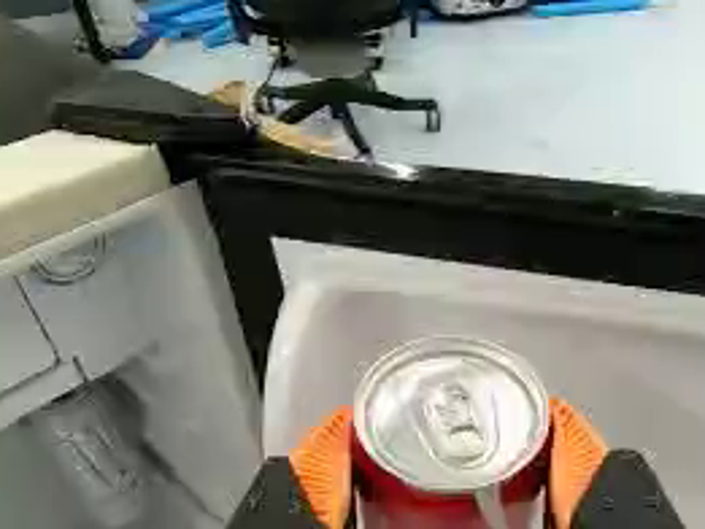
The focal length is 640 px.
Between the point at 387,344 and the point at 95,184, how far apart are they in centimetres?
13.3

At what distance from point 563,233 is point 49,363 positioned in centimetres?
30.2

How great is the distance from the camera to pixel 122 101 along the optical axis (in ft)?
0.987

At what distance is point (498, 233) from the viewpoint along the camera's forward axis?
241 mm

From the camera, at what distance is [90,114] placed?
296 millimetres

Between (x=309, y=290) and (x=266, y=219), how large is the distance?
0.036m

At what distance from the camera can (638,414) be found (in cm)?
25.6

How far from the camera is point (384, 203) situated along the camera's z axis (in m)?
0.253

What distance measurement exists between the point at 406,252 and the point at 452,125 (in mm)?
2006

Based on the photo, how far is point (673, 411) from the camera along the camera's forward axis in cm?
24.9

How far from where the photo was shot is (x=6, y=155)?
0.287 m

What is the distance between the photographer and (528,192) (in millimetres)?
235

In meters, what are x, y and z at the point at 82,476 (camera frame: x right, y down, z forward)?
(-0.216, 0.173, 0.546)

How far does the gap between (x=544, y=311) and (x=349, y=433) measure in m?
0.105

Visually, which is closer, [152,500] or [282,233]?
[282,233]

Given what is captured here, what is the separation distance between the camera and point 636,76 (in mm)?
2436

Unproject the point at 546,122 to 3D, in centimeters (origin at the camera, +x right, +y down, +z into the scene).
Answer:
(66.0, -47.8, 215.9)

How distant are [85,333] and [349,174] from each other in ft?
0.727

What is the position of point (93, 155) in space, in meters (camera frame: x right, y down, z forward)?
(-0.102, -0.043, 0.283)
